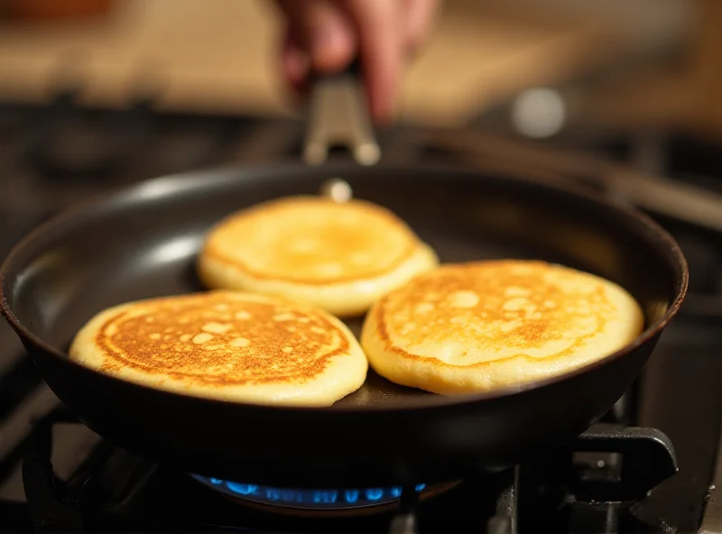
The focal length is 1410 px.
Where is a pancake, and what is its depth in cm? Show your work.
Location: (226, 348)
Opposite edges: (75, 337), (367, 364)
Span in the image = sqrt((367 - 75)^2 + (364 - 337)^2) = 293 px
Actual span: about 10.3 cm
Depth = focal length * actual span / span in the image = 1410 * 10.3 / 293 = 49.6 cm
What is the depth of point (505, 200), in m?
0.628
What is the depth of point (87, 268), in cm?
59.0
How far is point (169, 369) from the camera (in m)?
0.475
